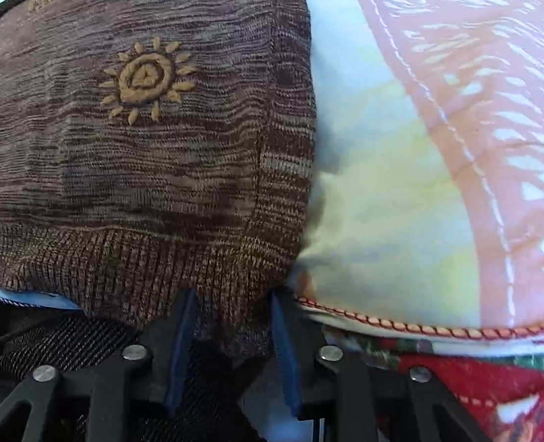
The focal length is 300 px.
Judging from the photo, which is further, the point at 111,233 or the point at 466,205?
the point at 111,233

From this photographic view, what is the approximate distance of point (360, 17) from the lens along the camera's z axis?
13.2 cm

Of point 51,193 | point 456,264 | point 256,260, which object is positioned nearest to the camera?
point 456,264

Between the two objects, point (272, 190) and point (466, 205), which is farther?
point (272, 190)

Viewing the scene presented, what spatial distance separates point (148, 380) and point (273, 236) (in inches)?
2.50

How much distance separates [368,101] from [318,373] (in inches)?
4.13

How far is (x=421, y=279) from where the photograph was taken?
86mm

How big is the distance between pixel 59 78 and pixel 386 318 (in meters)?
0.214

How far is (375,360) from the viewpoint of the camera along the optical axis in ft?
0.292

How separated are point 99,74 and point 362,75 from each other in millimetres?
141

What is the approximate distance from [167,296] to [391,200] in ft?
0.296

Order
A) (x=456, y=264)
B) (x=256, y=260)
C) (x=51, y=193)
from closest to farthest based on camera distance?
1. (x=456, y=264)
2. (x=256, y=260)
3. (x=51, y=193)

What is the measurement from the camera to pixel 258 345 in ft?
0.369

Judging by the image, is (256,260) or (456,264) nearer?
(456,264)

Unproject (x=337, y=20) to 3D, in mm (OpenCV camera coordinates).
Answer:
(38, -105, 133)

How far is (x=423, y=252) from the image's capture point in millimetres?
88

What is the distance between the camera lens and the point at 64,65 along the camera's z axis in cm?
14.3

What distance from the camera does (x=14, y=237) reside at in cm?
12.8

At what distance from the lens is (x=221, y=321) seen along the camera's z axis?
0.356 feet

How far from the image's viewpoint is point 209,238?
11.6 centimetres

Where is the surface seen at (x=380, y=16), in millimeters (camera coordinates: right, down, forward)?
(65, -112, 133)

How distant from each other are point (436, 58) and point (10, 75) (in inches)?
11.18

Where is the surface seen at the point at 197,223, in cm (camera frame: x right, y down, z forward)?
(-2.9, 0.1, 11.8)
